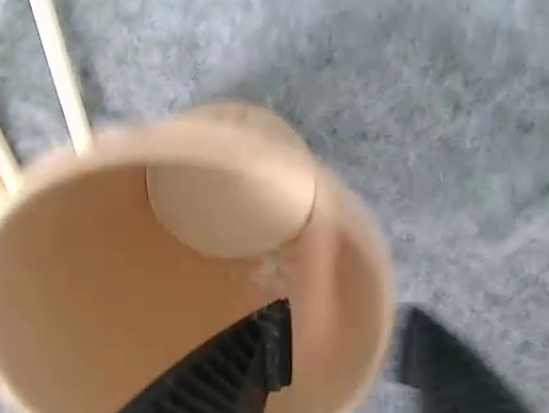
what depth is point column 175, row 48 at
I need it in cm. 17.2
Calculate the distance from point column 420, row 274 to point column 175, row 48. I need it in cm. 10.7
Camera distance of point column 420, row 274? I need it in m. 0.186
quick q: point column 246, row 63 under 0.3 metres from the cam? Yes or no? yes
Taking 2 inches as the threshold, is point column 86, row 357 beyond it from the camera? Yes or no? yes
